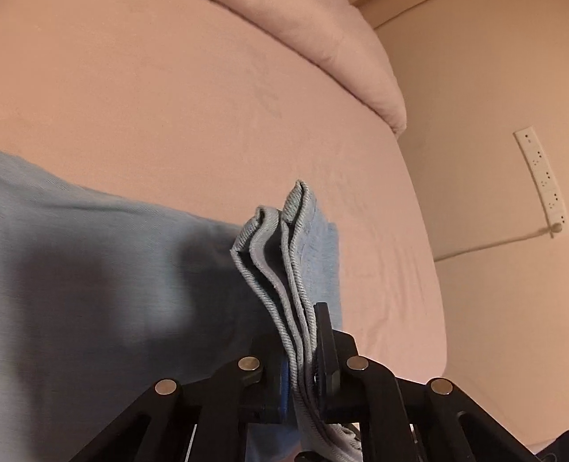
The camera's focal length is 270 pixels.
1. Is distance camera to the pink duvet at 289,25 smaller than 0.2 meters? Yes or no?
no
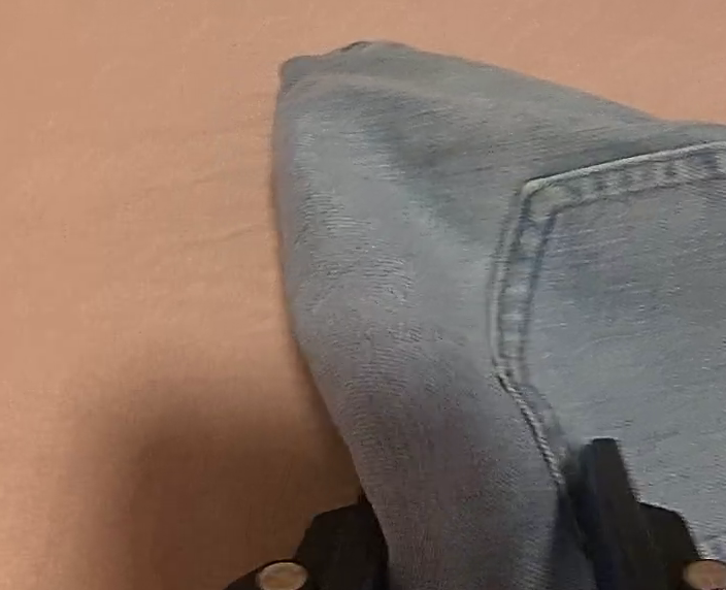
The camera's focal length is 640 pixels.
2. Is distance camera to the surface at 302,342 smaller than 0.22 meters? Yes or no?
yes
